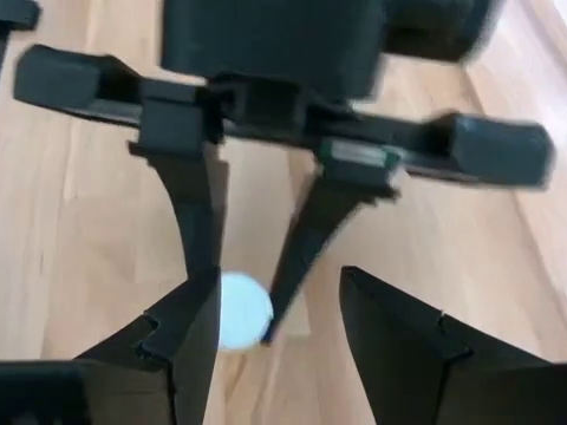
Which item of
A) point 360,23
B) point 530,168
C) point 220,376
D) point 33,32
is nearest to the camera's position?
point 360,23

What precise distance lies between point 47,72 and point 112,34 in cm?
19.0

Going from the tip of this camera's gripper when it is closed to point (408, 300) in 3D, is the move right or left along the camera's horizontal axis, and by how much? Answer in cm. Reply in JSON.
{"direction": "right", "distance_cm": 2.6}

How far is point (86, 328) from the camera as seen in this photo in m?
0.187

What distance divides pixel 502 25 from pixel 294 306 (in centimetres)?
27.8

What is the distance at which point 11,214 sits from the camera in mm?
208

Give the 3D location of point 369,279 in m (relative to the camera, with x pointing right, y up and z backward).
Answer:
(0.021, -0.017, -0.097)

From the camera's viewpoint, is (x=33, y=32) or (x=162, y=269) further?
(x=33, y=32)

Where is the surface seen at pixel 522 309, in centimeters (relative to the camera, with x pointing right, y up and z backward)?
(12.8, -5.3, -21.5)

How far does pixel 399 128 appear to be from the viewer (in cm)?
12.1

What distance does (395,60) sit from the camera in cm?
28.7

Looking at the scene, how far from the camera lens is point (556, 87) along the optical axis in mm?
286

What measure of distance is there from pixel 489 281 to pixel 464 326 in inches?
6.66

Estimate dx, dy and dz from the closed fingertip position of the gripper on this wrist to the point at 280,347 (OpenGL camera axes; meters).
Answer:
(-0.003, -0.050, -0.085)

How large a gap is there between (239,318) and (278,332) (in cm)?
8.1

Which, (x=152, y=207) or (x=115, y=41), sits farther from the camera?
(x=115, y=41)

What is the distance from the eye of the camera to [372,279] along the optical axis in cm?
9.7

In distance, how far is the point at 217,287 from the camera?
0.302 ft

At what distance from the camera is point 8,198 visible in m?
0.212

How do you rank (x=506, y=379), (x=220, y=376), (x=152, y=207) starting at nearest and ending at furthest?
(x=506, y=379) → (x=220, y=376) → (x=152, y=207)

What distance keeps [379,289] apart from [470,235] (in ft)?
0.543

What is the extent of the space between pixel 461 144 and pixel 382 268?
11.4cm

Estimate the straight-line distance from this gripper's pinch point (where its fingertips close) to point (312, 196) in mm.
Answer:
26

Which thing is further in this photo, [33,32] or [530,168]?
[33,32]

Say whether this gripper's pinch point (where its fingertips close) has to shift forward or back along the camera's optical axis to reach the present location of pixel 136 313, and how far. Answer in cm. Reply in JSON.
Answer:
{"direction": "forward", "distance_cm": 8.3}

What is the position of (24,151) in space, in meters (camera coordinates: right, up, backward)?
(-0.164, 0.038, -0.225)

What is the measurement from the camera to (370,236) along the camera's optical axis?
22.5cm
